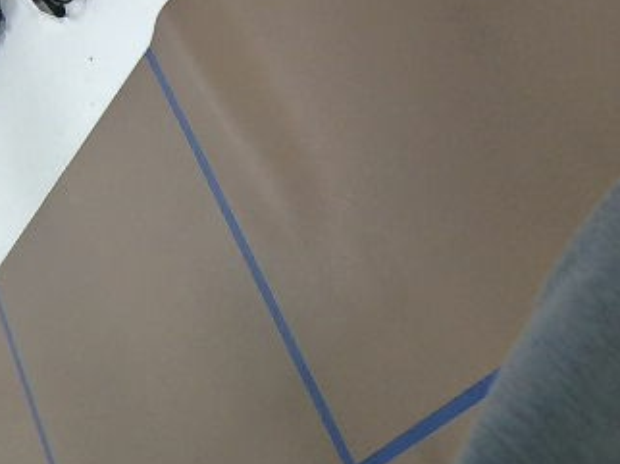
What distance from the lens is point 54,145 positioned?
1.121 meters

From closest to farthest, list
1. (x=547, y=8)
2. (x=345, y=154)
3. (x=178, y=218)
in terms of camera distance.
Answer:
1. (x=547, y=8)
2. (x=345, y=154)
3. (x=178, y=218)

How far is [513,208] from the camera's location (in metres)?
0.533

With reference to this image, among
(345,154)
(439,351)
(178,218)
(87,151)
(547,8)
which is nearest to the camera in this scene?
(547,8)

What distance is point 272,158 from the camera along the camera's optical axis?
680mm

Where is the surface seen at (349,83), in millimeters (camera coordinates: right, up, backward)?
(28, 104, -616)

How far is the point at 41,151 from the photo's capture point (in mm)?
1150

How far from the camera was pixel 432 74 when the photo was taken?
56.5 cm

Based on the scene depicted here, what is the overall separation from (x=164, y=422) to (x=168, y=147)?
0.807ft

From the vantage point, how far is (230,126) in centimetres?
71.1

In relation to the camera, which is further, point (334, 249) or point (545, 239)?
point (334, 249)

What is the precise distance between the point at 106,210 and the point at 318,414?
0.311m

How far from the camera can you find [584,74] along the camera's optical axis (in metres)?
0.491

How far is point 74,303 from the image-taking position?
0.911 m

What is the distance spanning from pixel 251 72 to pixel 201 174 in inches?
4.12

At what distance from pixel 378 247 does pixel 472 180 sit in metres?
0.092

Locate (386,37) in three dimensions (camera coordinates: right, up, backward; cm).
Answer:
(5.1, 13.1, -58.9)

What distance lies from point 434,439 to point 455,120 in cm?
20.9

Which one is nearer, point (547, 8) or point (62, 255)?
point (547, 8)

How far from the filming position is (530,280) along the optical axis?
531 millimetres

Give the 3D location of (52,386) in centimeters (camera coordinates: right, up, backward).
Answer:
(-26.8, -16.0, -95.3)

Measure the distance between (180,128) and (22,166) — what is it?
50.7 cm

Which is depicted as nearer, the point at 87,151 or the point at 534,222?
the point at 534,222
